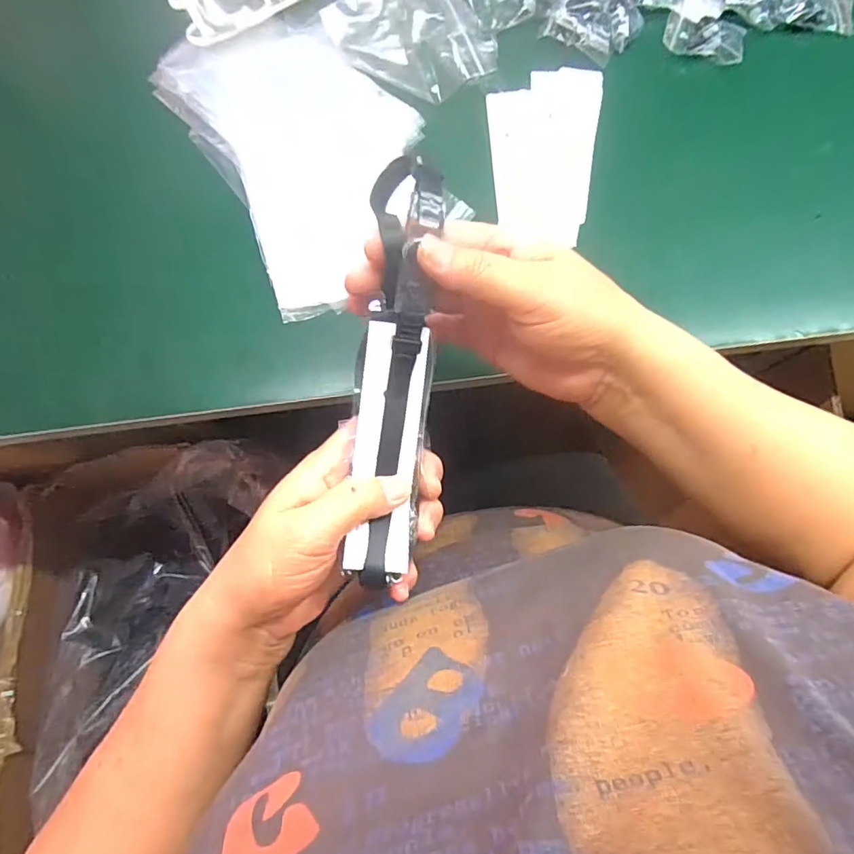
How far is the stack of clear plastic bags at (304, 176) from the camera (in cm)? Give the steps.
Edges: (187, 41), (340, 310)
True size ≈ 24.0 cm
Size in pixels = √((340 − 187)² + (310 − 41)²) = 309 px
Focal length ≈ 520 px
Depth = focal length × true size / size in pixels = 520 × 24.0 / 309 = 40.4 cm
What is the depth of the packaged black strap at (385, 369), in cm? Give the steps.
Edges: (413, 157), (377, 588)
True size ≈ 22.6 cm
Size in pixels = √((413 − 377)² + (588 − 157)²) = 433 px
Depth = focal length × true size / size in pixels = 520 × 22.6 / 433 = 27.1 cm
